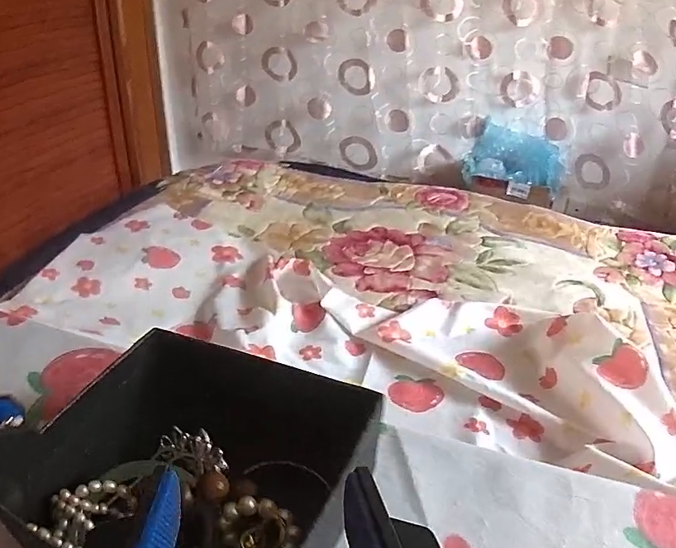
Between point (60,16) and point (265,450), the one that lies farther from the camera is point (60,16).
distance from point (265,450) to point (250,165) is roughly 126 cm
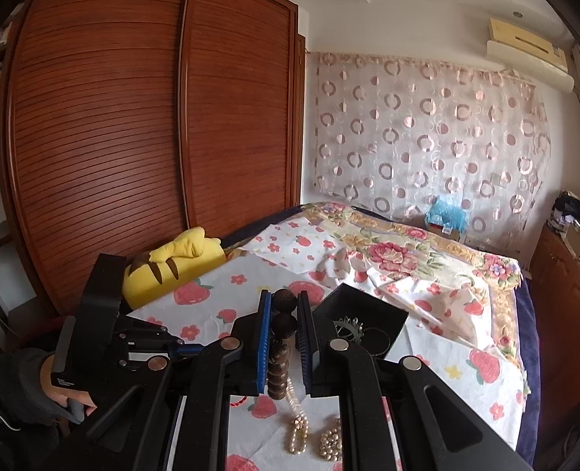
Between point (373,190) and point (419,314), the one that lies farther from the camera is point (373,190).
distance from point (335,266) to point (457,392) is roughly 77 cm
